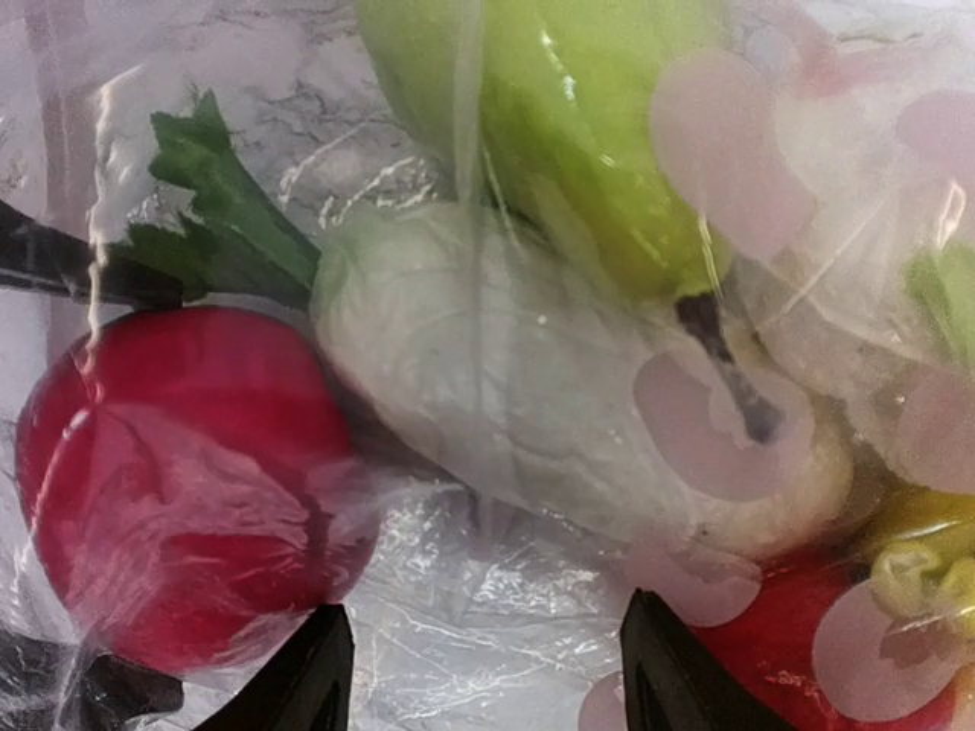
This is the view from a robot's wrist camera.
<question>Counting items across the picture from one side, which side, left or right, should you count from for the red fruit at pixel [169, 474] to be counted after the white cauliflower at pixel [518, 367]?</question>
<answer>Right</answer>
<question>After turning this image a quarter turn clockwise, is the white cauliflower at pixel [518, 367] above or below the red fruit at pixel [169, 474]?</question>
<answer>Below</answer>
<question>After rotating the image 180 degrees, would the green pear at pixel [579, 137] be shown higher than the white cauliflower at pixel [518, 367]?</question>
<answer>No</answer>
